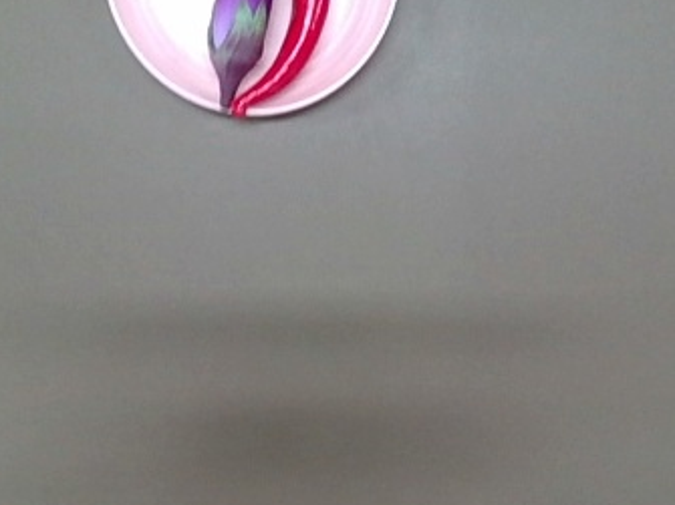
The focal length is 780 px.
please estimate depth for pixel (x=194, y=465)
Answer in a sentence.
Pixel (x=194, y=465) sits 59.0 centimeters from the camera.

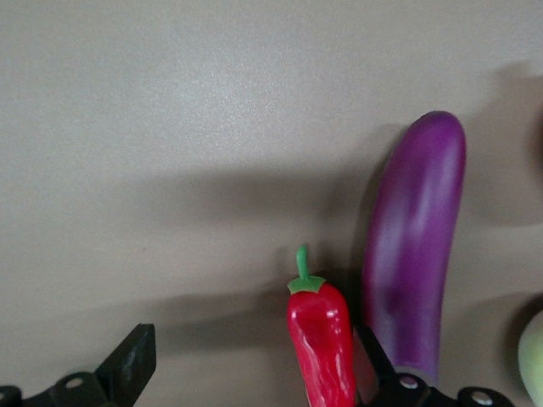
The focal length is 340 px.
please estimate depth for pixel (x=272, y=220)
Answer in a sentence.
Pixel (x=272, y=220) sits 18.1 centimeters from the camera.

